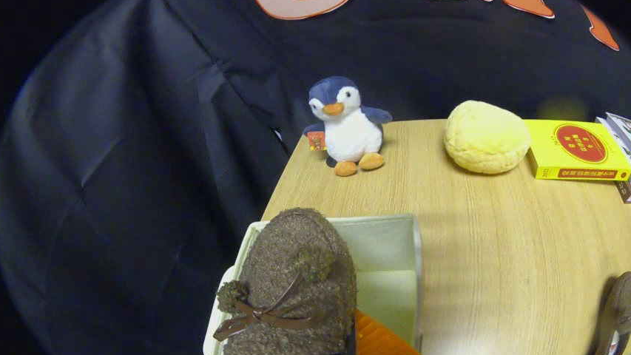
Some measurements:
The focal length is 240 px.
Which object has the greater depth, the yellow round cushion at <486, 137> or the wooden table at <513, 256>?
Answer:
The yellow round cushion is the more distant one.
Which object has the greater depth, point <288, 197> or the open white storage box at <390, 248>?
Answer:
Point <288, 197> is the more distant one.
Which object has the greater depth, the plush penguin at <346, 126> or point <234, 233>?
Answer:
Point <234, 233> is the more distant one.
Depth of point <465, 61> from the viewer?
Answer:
471 millimetres from the camera.
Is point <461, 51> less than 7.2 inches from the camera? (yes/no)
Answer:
No
